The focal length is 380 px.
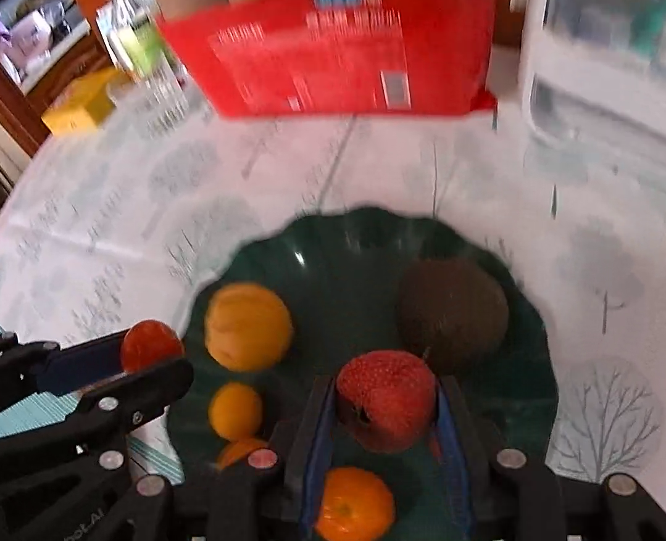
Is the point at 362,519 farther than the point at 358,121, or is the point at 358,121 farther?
the point at 358,121

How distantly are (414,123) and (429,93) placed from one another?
0.120 feet

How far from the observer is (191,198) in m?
0.34

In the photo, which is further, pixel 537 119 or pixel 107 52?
pixel 107 52

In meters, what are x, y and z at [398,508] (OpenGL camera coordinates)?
(0.033, -0.135, -0.181)

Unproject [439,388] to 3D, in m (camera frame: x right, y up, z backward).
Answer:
(0.033, -0.037, -0.110)

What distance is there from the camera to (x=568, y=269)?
0.23 metres

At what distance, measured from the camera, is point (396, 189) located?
11.57 inches

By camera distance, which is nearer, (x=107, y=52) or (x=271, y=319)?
(x=271, y=319)

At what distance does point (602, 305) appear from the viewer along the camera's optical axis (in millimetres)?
212

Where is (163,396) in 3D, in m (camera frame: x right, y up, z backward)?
(-0.066, -0.047, -0.128)

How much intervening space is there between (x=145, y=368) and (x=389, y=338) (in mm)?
149

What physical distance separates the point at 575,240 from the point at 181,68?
0.48 metres

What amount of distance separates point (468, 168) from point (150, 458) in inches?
13.42

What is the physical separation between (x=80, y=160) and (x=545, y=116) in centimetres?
59.2

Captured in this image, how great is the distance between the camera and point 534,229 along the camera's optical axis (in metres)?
0.25

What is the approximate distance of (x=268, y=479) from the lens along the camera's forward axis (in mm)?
74

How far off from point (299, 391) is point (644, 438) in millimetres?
232

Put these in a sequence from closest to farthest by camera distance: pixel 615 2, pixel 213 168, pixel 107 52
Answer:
pixel 615 2, pixel 213 168, pixel 107 52

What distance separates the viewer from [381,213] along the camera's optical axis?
0.25 metres

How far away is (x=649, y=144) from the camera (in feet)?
0.71

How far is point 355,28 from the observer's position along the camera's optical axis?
0.797 feet

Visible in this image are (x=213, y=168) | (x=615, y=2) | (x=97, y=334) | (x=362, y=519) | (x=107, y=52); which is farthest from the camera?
(x=107, y=52)
